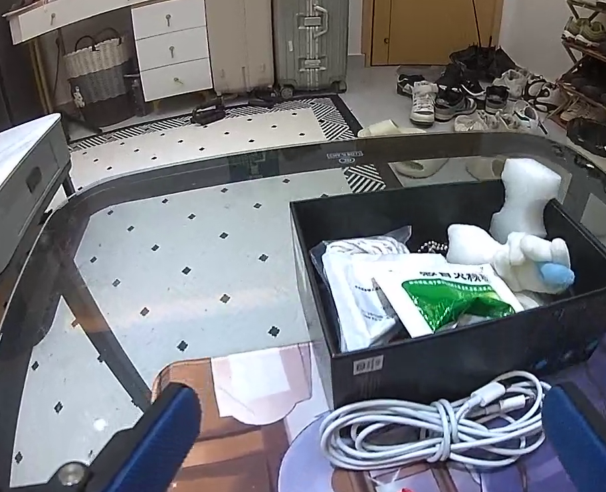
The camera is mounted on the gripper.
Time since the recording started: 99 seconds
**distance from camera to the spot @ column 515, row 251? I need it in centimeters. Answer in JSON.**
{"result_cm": 21.6}

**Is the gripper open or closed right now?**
The gripper is open.

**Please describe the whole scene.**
A glass-topped table stands in a room with a pale tiled floor marked with small dark diamonds. On the table are an open box holding packets and white items, and a bundled cable in front of it. In the background there are drawers, a woven basket, a suitcase and many shoes near a wooden door.

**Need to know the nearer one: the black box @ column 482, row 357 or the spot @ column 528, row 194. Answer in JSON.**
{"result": "black box"}

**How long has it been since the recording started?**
It has been 99 seconds since the recording started.

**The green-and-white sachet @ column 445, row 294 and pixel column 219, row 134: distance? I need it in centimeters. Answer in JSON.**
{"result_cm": 153.3}

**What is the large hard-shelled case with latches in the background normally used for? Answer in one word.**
Travel

